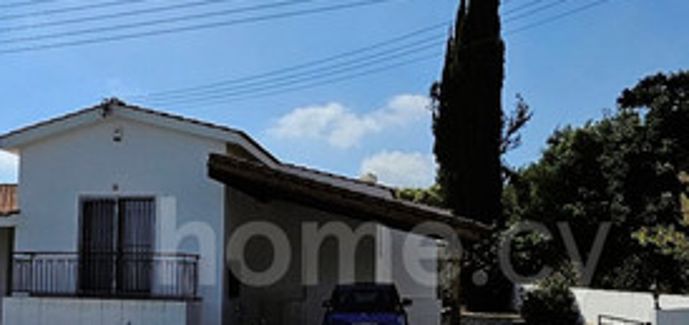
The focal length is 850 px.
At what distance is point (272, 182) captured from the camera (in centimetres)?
1548

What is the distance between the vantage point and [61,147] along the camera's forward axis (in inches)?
714

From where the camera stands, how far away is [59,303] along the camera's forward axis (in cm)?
1589

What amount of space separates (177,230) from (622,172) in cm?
1913

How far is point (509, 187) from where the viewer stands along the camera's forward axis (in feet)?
121

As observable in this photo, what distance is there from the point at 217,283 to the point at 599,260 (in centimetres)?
1821

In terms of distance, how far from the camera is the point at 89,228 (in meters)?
17.8

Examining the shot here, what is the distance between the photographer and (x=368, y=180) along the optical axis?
83.5 feet

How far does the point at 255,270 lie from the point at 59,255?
4.59 m

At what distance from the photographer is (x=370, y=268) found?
23.4m

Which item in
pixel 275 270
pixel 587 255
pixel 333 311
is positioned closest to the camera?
pixel 333 311

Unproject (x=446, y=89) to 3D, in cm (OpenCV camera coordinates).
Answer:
(409, -283, 3408)

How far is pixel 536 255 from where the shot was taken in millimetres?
32030

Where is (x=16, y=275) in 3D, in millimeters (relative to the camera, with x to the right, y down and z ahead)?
(-6656, 2337, 17421)

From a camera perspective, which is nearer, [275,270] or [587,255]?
[275,270]

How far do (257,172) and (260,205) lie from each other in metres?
4.62

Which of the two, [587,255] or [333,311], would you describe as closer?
[333,311]

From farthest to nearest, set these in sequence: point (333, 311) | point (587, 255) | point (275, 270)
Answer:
point (587, 255) > point (275, 270) > point (333, 311)

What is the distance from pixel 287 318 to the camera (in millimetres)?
21181

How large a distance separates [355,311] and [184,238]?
378 cm

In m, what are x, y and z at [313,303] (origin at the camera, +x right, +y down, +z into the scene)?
(-0.78, 3.58, 21.21)

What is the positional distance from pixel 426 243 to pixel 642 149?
1059cm
